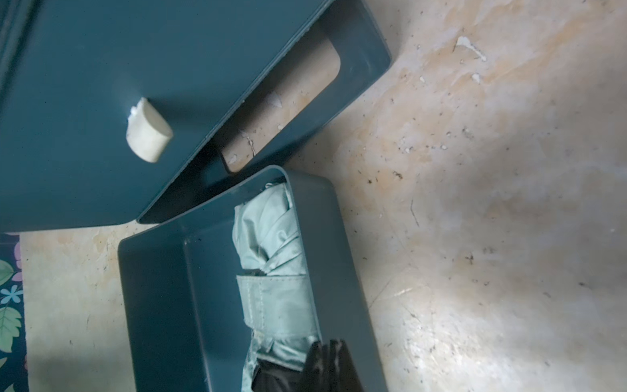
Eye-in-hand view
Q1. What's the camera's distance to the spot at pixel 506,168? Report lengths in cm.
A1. about 14.2 cm

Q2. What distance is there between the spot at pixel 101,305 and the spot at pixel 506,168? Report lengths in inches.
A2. about 18.5 in

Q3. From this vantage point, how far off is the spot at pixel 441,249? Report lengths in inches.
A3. about 6.1 in

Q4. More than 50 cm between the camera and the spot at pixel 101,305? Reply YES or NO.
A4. NO

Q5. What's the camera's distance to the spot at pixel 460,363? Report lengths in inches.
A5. about 5.9 in

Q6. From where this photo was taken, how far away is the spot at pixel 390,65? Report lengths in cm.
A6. about 17.4 cm

